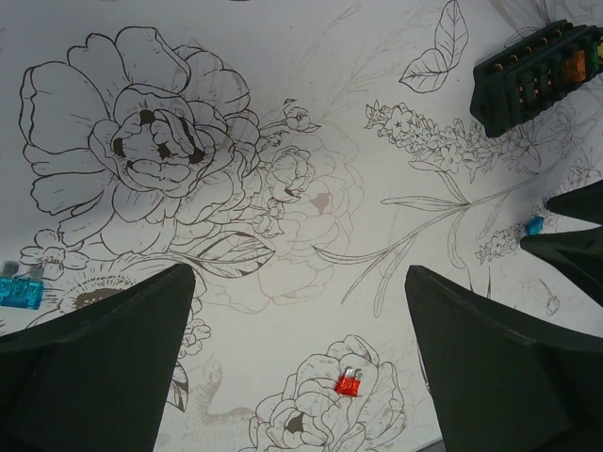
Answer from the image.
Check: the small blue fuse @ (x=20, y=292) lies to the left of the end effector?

Yes.

